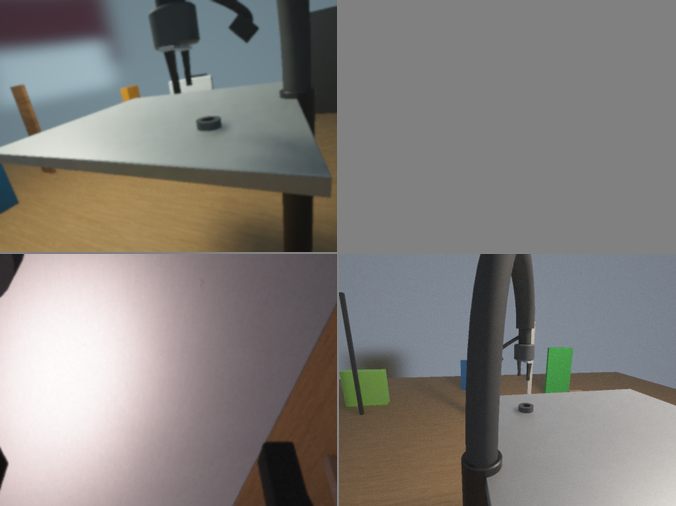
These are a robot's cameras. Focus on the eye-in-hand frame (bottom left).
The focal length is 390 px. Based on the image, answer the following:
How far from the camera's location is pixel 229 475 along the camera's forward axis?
313 millimetres

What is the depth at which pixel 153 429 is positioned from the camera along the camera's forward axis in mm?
272

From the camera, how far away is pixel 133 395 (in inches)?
9.76

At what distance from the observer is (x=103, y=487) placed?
32.9 centimetres

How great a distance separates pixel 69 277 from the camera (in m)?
0.190

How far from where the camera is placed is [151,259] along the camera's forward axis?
0.600ft

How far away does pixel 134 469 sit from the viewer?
308 millimetres

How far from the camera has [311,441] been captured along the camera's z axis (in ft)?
6.032

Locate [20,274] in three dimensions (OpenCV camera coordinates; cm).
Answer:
(-7.1, -5.0, 18.8)

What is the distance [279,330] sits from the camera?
0.693 feet
